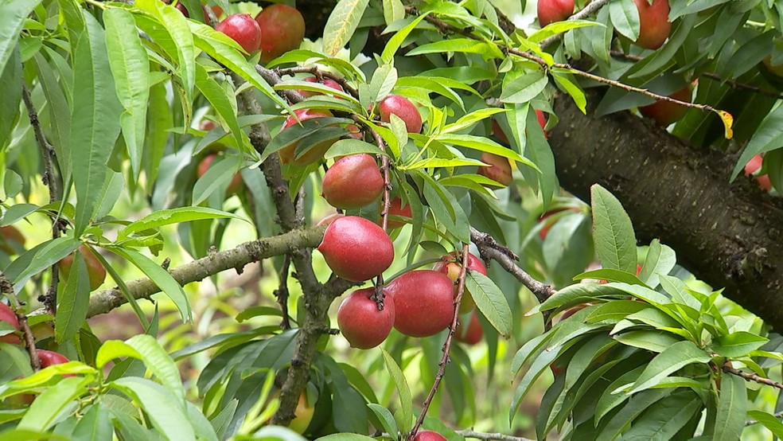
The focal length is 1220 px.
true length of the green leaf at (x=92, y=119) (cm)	13.5
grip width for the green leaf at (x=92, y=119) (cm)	3.0
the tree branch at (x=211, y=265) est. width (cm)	1.5
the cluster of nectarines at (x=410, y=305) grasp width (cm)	11.9
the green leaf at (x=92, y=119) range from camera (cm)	75.7
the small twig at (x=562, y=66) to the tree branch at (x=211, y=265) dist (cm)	34.7
